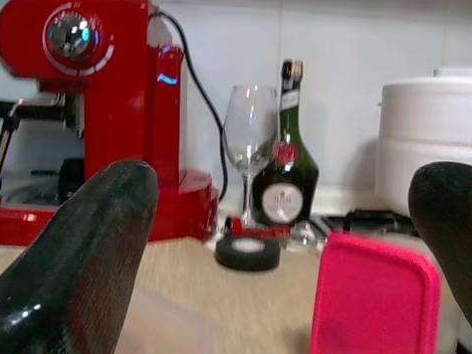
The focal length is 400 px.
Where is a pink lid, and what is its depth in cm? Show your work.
Pixel: (370, 324)
Endpoints: (314, 310), (438, 324)
Size in the image = √((438 − 314)² + (324 − 310)²) = 125 px
Actual size ≈ 6.7 cm
Distance = focal length × actual size ÷ size in the image = 400 × 6.7 ÷ 125 = 21.4 cm
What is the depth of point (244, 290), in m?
0.36
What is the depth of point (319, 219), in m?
0.60
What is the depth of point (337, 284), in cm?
21.9
